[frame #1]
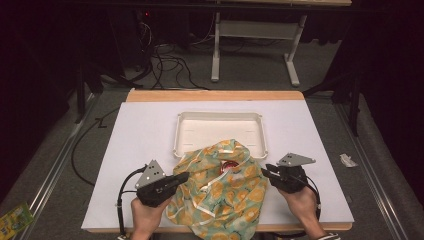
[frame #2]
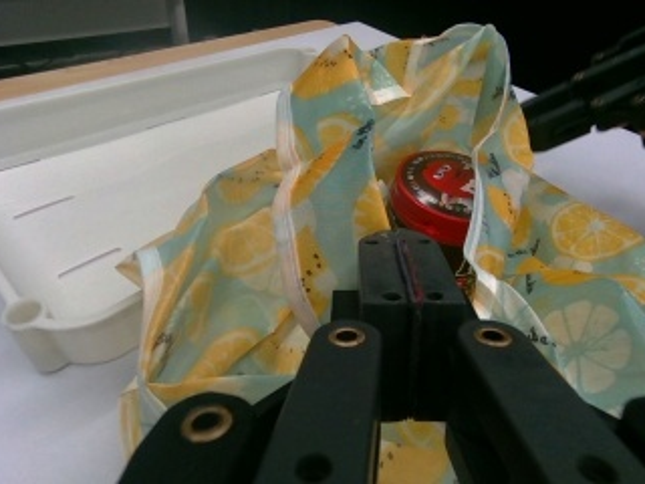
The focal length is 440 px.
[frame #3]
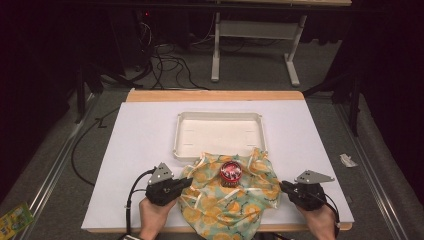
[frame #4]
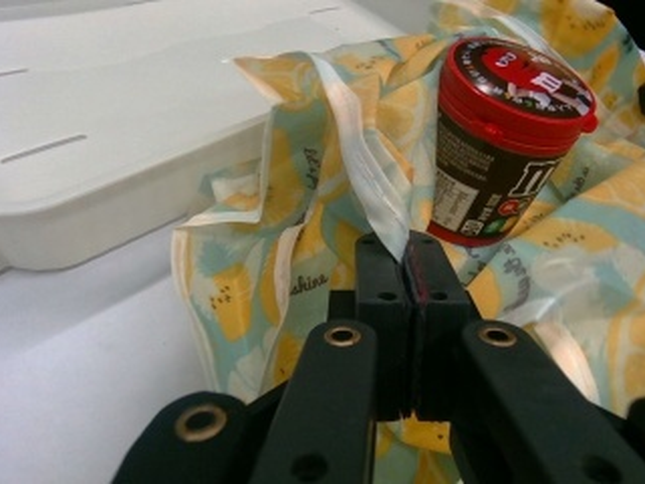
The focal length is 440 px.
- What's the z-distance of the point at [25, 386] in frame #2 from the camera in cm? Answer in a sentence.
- In camera coordinates, the point at [25, 386] in frame #2 has a depth of 20.7 cm.
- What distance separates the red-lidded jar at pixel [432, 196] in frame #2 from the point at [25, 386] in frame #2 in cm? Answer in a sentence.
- The distance separating the red-lidded jar at pixel [432, 196] in frame #2 and the point at [25, 386] in frame #2 is roughly 21.0 cm.
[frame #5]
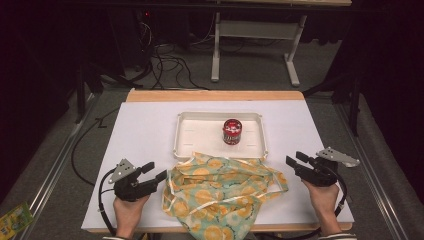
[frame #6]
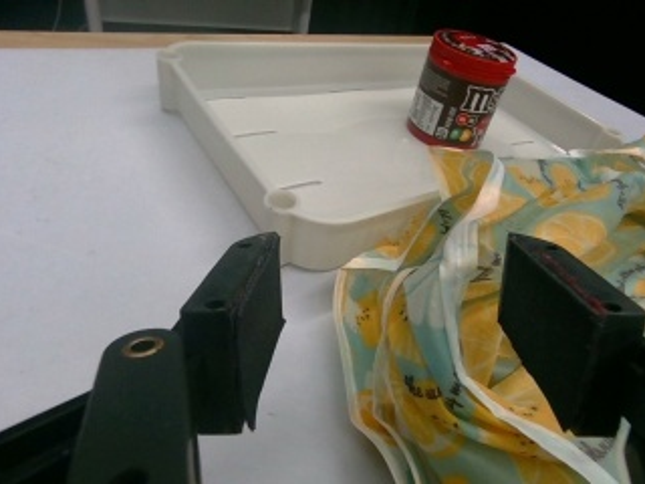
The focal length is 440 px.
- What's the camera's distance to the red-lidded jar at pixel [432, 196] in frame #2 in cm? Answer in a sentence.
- Along the camera's viewing axis, the red-lidded jar at pixel [432, 196] in frame #2 is 21.7 cm out.
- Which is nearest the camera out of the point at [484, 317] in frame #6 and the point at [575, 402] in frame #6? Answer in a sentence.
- Looking at the point at [484, 317] in frame #6 and the point at [575, 402] in frame #6, what sits nearer the lens is the point at [575, 402] in frame #6.
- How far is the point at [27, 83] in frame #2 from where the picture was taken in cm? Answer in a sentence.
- The camera's distance to the point at [27, 83] in frame #2 comes out to 45.1 cm.
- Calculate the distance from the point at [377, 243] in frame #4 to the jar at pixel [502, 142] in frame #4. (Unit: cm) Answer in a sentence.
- Measured point to point, the point at [377, 243] in frame #4 and the jar at pixel [502, 142] in frame #4 are 8.5 cm apart.
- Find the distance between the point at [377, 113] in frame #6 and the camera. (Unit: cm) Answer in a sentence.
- The camera is separated from the point at [377, 113] in frame #6 by 37.2 cm.
